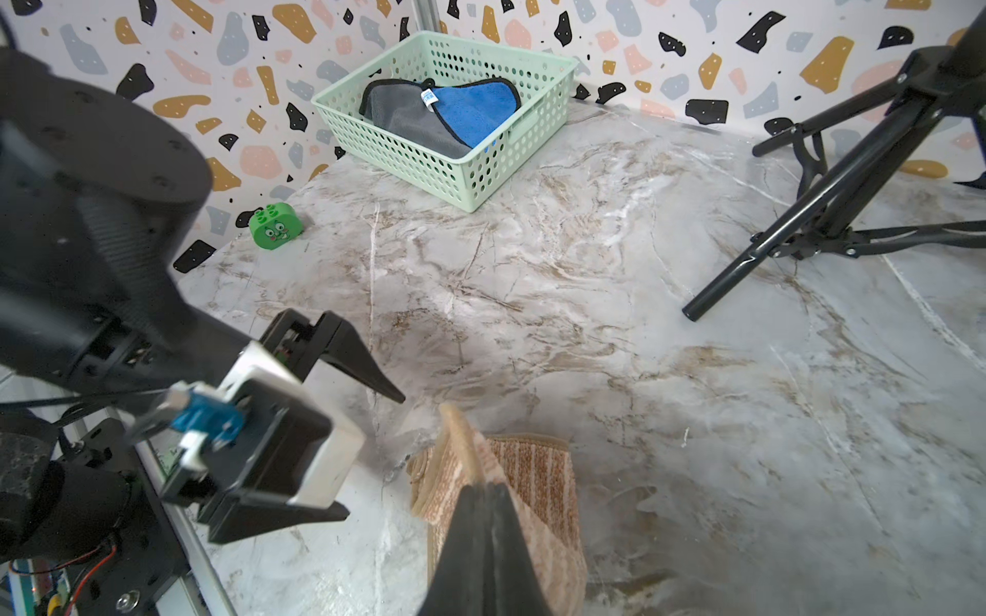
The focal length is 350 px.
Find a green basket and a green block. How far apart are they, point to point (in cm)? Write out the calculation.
Green basket: pixel (457, 60), depth ≈ 61.8 cm
Green block: pixel (275, 225), depth ≈ 46.8 cm
Difference across the image ≈ 38.7 cm
Depth difference = 61.8 - 46.8 = 15.0 cm
Total distance = sqrt(difference across the image^2 + depth difference^2) = sqrt(38.7^2 + 15.0^2) = 41.5 cm
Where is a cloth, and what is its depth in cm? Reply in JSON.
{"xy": [474, 108], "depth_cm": 58.3}
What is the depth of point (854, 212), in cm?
30.6
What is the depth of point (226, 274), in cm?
47.4
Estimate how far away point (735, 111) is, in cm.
47.7
